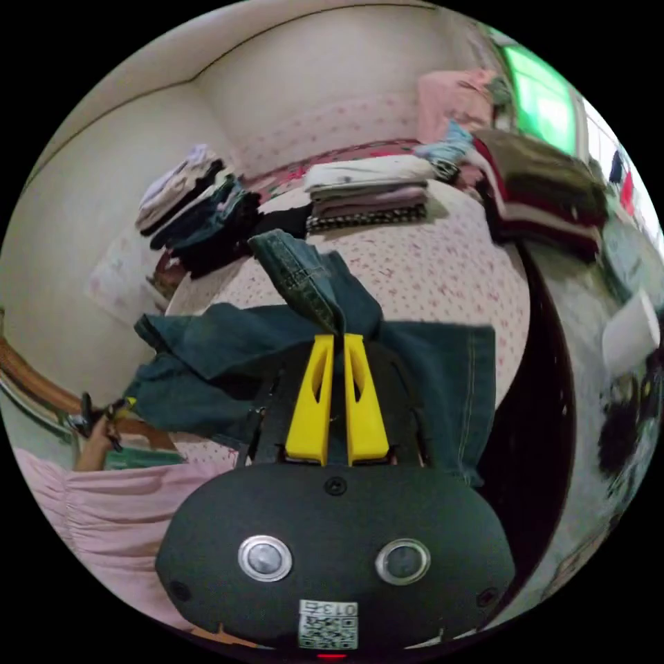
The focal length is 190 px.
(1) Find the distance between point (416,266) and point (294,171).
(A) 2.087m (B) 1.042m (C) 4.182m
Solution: A
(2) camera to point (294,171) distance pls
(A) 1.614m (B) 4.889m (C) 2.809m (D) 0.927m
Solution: A
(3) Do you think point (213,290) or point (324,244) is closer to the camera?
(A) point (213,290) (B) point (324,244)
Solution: B
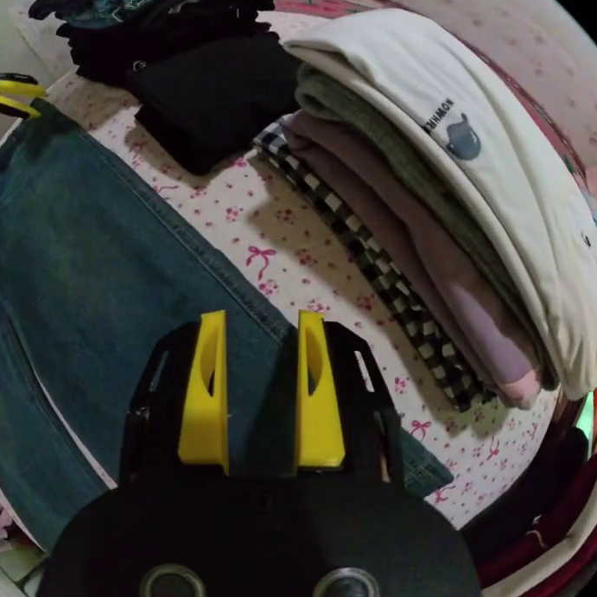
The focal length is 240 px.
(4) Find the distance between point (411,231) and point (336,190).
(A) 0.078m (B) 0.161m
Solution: A
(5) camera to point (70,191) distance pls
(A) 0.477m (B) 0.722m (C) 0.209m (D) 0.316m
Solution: C
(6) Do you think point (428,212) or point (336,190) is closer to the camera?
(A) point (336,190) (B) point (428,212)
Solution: B
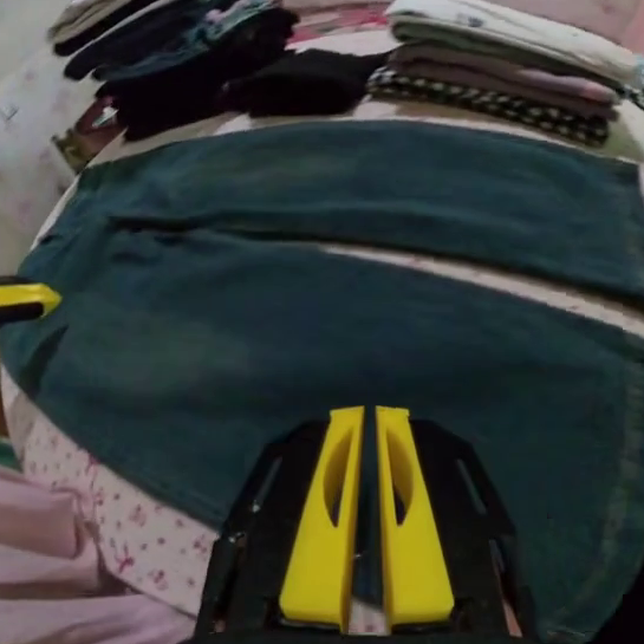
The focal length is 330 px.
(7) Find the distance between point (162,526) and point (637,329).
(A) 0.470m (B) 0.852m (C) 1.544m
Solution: A
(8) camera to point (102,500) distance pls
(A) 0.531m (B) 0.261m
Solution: B
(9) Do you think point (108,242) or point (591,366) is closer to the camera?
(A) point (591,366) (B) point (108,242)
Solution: A
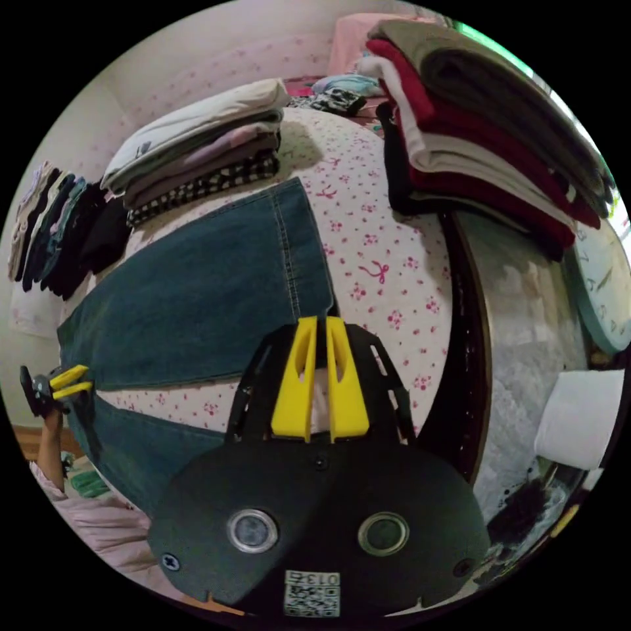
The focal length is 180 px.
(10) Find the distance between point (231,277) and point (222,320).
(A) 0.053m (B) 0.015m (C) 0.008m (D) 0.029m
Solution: A
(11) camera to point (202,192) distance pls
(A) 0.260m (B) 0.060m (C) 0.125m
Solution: A
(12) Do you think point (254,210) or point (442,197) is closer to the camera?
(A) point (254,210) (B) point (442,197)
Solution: B
